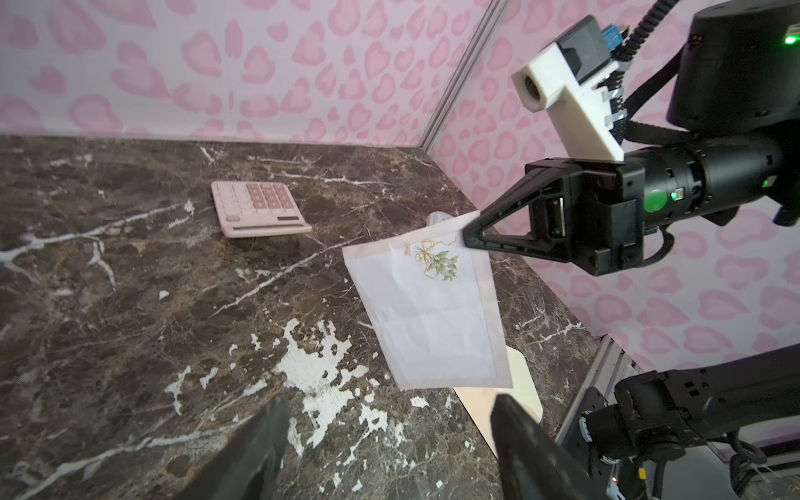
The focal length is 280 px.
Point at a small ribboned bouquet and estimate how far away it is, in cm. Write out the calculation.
Pixel: (423, 282)
Endpoints: (410, 232), (445, 387)
Apparent span = √((445 - 410)² + (387 - 232)²) = 159 px
Actual span ≈ 14.6 cm
Depth = focal length × actual span / apparent span = 280 × 14.6 / 159 = 25.7 cm
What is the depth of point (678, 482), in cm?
47.7
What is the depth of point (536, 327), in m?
0.586
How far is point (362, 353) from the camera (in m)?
0.385
